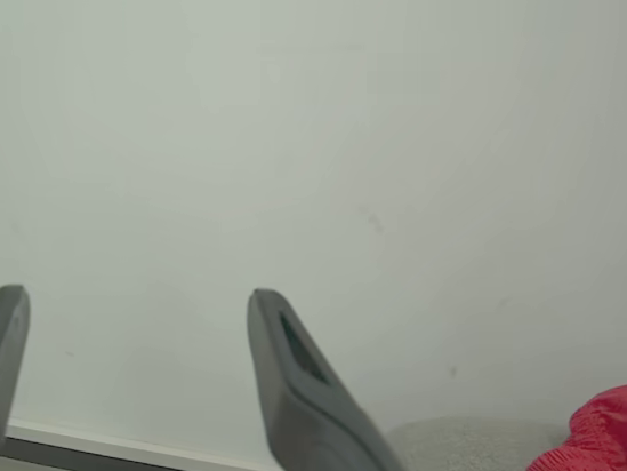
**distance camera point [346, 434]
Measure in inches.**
I'd say 3.0 in.

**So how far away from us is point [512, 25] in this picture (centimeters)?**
About 62.7 cm from the camera.

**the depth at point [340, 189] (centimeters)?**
Approximately 65.9 cm.

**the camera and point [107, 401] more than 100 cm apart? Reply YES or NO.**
NO

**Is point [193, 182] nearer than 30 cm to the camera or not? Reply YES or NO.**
NO

